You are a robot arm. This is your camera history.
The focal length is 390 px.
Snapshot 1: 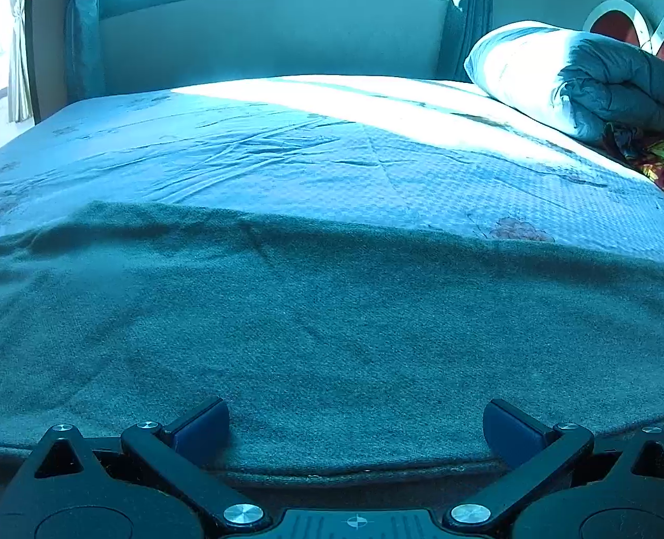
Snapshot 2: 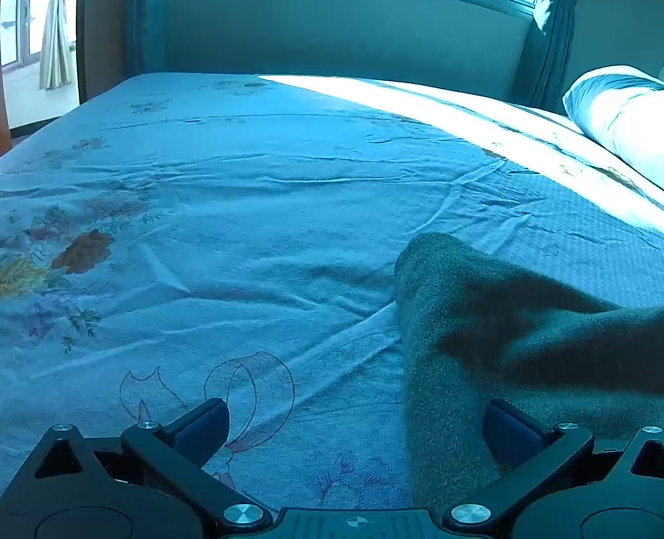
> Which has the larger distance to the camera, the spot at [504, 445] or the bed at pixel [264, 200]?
The bed at pixel [264, 200]
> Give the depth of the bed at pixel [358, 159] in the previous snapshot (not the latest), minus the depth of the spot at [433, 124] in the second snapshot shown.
-20.3 cm
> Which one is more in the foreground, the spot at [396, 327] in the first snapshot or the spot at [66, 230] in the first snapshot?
The spot at [396, 327] in the first snapshot
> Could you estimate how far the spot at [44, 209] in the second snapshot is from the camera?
Approximately 33.5 cm
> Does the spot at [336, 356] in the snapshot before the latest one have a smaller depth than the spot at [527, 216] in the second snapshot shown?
Yes
